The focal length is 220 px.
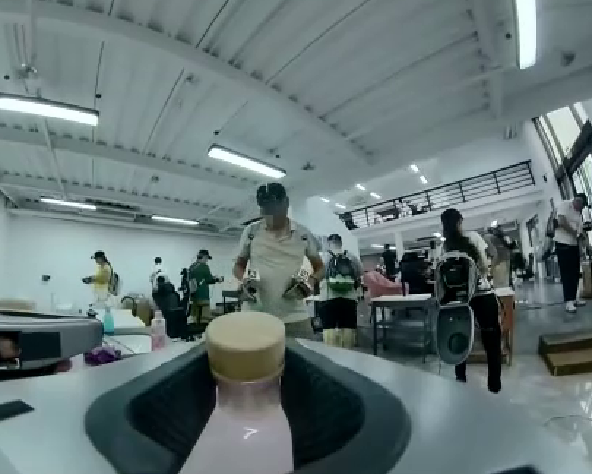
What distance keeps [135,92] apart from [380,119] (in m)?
2.649

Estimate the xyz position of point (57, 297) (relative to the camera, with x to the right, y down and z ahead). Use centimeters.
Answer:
(-500.3, 138.6, 297.8)

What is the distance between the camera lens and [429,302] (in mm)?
2482

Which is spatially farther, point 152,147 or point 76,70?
point 152,147

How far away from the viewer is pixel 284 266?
4.360ft

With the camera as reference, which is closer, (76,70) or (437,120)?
(76,70)

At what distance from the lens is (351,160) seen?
3364 millimetres

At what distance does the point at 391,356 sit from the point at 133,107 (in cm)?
411.2

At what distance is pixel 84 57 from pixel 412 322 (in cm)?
436.5

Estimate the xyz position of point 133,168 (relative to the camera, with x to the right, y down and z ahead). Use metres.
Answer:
(-2.491, -1.080, 2.769)

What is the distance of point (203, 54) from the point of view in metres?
1.299

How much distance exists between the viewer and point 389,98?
6.894 feet

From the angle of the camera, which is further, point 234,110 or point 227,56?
point 234,110

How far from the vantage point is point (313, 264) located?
1440 mm

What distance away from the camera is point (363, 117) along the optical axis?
7.892 ft

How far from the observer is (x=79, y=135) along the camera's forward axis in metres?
1.748

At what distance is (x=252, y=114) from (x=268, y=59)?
71.7 cm
